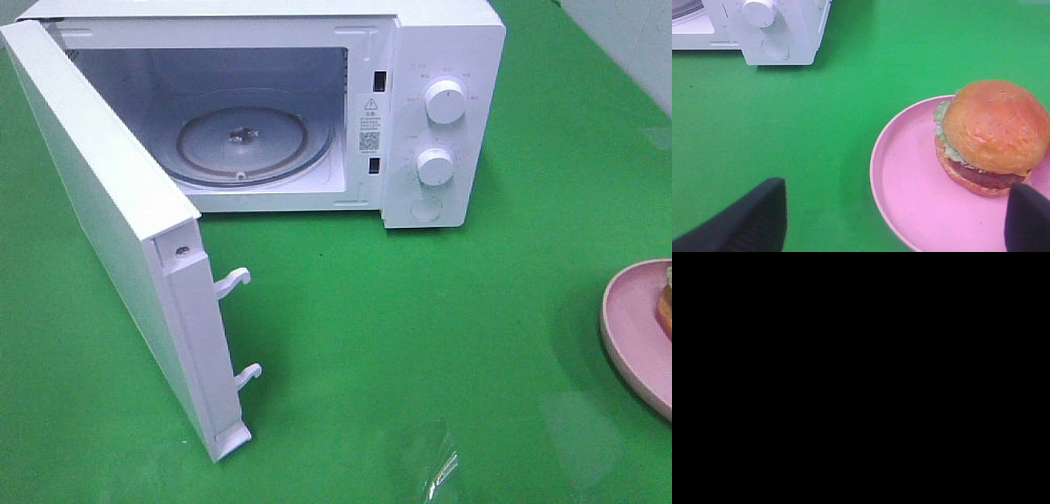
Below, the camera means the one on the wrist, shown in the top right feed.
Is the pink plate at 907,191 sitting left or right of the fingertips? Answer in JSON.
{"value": "right"}
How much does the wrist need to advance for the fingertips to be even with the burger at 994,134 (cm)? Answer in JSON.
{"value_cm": 19.8}
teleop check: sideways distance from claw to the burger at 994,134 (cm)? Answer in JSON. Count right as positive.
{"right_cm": 8.7}
